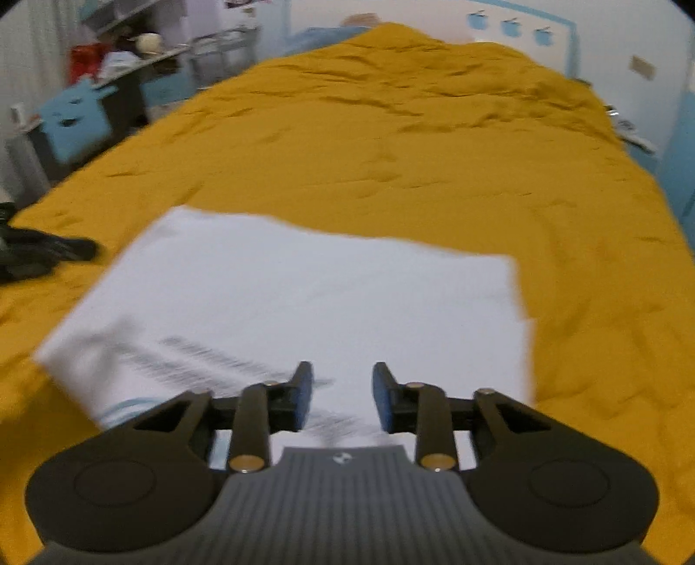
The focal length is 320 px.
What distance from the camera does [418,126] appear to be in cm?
62.4

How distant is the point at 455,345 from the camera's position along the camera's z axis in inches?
10.80

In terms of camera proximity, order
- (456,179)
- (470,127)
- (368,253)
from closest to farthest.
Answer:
(368,253) < (456,179) < (470,127)

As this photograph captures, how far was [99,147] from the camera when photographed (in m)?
1.270

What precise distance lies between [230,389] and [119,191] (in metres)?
0.543

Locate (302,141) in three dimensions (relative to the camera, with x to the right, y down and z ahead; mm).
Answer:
(-89, -304, 596)

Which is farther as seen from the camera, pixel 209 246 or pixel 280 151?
pixel 280 151

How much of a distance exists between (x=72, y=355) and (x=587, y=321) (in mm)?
565

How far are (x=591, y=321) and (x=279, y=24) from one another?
6.377 feet

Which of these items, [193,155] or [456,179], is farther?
[193,155]

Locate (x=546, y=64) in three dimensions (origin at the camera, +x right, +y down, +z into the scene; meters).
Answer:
(0.928, -1.064, 1.011)

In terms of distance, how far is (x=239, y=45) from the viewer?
129.7cm

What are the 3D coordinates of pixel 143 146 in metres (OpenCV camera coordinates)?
(-0.529, -0.384, 0.662)

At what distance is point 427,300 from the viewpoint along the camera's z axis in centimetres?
30.6

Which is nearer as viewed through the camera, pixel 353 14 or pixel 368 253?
pixel 368 253

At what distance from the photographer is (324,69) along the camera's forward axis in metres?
0.929

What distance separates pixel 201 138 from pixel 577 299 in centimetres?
80.7

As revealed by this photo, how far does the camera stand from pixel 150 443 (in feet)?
0.186

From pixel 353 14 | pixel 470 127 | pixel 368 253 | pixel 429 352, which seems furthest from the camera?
pixel 353 14

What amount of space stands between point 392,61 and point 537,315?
3.562 ft

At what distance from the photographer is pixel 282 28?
132.4 centimetres

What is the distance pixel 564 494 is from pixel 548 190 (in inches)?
21.24

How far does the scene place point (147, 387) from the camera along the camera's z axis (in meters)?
0.243
